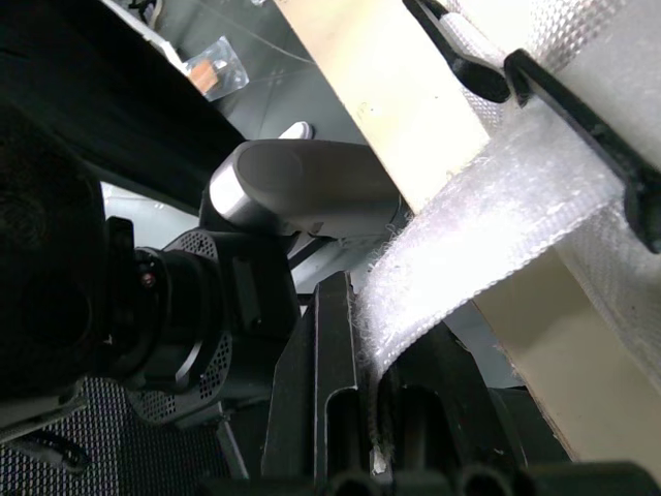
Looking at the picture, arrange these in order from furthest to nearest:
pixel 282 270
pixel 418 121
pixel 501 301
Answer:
pixel 282 270 → pixel 418 121 → pixel 501 301

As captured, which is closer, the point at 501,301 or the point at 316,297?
the point at 316,297

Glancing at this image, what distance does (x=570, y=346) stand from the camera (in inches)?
3.72

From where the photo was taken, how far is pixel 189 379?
0.224m

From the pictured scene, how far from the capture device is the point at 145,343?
197mm

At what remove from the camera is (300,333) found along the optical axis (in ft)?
0.238

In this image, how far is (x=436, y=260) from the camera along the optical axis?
2.34 inches

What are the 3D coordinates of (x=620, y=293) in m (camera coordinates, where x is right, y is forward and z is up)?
(0.059, 0.083, -0.009)

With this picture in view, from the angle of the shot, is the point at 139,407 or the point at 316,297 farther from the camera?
the point at 139,407

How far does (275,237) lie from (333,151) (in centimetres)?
9.8

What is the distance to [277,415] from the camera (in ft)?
0.198

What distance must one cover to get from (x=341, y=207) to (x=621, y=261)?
0.893 feet

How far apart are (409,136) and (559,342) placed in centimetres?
8.1

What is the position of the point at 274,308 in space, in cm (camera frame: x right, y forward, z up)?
(-3.8, 26.0, -3.6)

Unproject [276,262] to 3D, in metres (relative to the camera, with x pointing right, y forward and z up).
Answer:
(-0.041, 0.296, -0.008)

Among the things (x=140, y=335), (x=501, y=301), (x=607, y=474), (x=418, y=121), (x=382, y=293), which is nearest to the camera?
(x=607, y=474)

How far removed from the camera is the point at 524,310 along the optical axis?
0.335 feet

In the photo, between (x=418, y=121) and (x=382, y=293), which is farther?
(x=418, y=121)

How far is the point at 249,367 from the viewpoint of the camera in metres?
0.229

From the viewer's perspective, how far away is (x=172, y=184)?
844 millimetres

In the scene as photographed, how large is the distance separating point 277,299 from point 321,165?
13.6 cm

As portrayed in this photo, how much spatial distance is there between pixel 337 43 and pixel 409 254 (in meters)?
0.140

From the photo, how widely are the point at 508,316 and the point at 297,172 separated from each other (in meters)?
0.259
